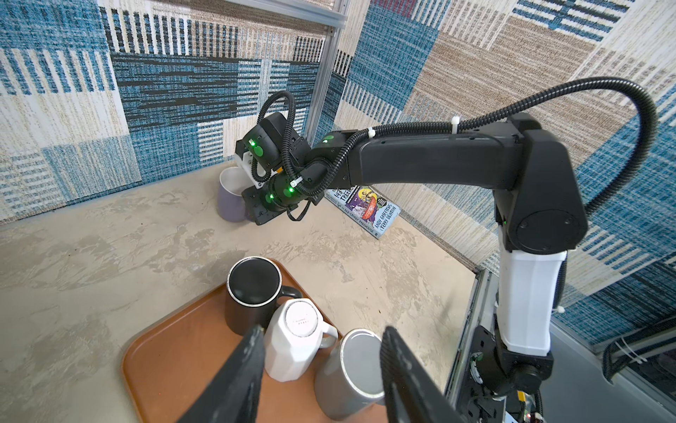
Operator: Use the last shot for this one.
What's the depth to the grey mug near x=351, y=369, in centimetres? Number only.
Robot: 29.4
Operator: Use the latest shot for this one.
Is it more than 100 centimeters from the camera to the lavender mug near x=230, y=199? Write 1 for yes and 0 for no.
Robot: 0
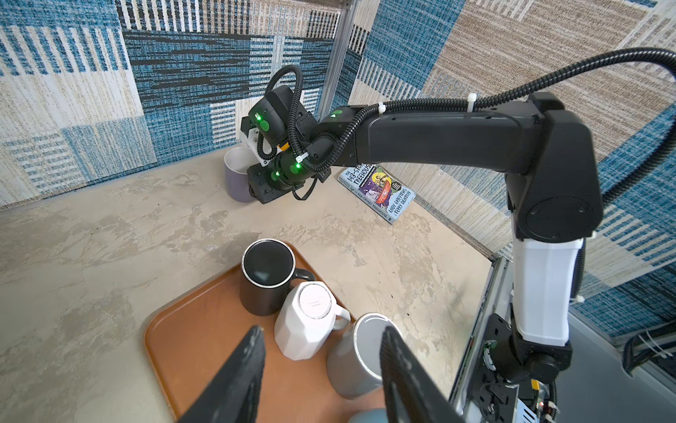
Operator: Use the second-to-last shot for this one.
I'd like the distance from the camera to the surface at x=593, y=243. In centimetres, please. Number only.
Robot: 52.4
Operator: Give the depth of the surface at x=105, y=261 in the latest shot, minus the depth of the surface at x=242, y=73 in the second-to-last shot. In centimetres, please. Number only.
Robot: -21.7
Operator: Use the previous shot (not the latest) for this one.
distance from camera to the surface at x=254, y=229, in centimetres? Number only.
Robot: 54.7
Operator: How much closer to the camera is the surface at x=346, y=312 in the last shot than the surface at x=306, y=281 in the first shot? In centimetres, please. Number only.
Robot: 11.6
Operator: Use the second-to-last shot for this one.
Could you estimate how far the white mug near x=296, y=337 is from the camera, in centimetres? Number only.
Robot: 30.3
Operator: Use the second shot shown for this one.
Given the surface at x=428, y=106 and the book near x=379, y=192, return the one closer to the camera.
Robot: surface at x=428, y=106
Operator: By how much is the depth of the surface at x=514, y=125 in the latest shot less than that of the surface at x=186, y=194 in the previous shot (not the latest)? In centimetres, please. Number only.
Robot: 32.8
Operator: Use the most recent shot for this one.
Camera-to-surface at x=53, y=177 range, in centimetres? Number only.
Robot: 44.1
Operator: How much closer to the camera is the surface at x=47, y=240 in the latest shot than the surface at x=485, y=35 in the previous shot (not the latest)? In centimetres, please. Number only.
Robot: 13.0
